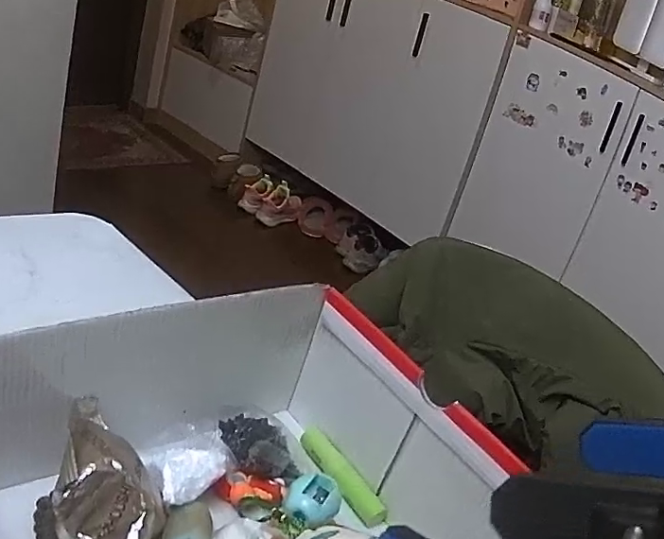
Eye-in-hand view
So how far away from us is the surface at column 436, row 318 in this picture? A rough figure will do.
Approx. 83 cm
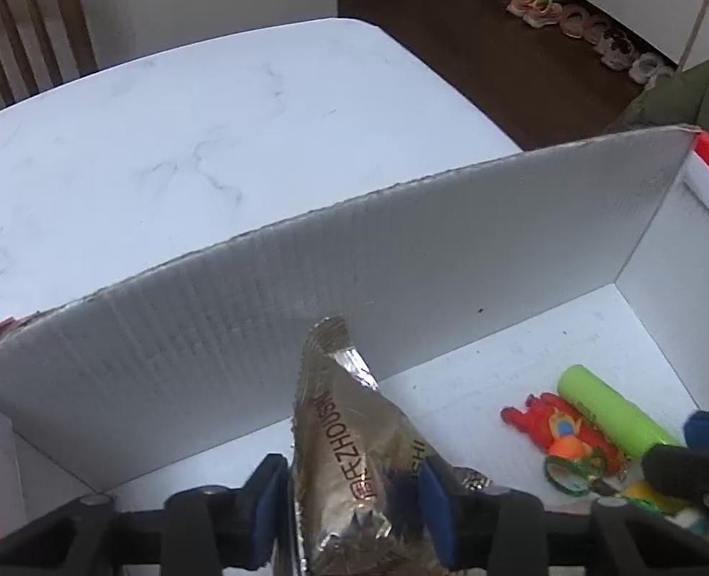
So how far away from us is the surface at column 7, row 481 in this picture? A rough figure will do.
Approx. 12 cm
